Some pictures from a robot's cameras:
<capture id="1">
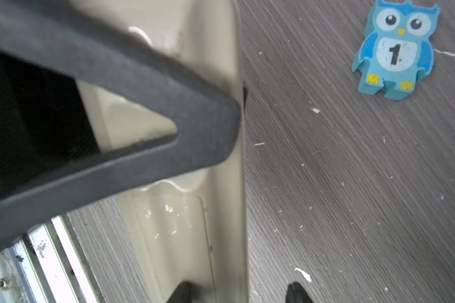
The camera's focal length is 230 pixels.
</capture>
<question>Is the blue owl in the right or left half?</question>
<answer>right</answer>
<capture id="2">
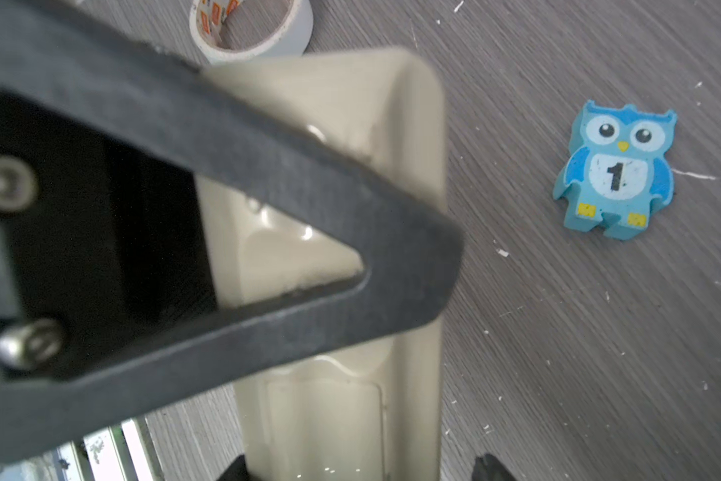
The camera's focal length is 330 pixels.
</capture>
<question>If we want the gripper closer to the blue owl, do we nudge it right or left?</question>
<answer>right</answer>
